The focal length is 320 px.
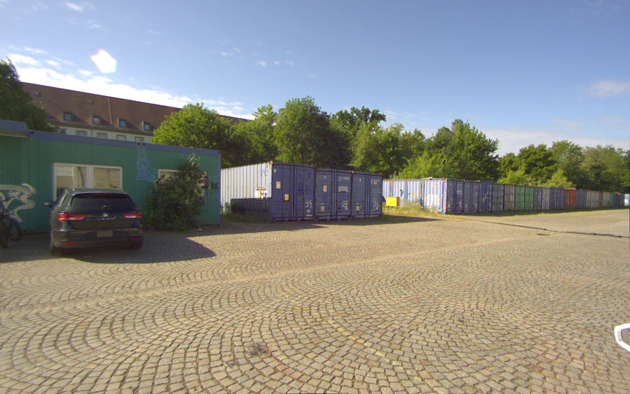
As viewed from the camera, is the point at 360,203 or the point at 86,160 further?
the point at 360,203

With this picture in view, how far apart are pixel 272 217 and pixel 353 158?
3759cm

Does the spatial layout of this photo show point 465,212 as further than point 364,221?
Yes

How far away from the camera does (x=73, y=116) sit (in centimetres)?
5599

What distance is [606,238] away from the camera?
11.8 metres

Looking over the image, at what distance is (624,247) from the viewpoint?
9.81 m

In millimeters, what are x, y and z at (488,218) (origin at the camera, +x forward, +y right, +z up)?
(19364, 10258, -1101)

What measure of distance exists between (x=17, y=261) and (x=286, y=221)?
30.0ft

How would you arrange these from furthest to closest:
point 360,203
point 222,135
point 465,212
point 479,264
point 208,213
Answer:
point 222,135 → point 465,212 → point 360,203 → point 208,213 → point 479,264

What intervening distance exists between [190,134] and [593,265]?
2938 centimetres

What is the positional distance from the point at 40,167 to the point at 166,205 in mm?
3673

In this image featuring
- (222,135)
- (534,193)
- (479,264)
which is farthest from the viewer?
(534,193)

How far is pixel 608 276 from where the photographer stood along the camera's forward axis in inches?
239

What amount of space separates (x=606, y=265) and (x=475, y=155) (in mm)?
65561

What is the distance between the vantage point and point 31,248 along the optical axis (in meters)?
7.17

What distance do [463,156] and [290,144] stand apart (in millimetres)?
39526

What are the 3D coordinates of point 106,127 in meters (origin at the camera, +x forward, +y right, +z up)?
(58.20, -38.09, 12.41)

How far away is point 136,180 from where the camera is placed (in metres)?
11.5

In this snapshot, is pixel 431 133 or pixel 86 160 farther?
pixel 431 133

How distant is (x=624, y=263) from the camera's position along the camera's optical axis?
24.0 ft

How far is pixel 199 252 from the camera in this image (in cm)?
741

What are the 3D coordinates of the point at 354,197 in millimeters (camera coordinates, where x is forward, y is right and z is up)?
(18033, 2080, 98)

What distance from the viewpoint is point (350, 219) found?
15.9 meters
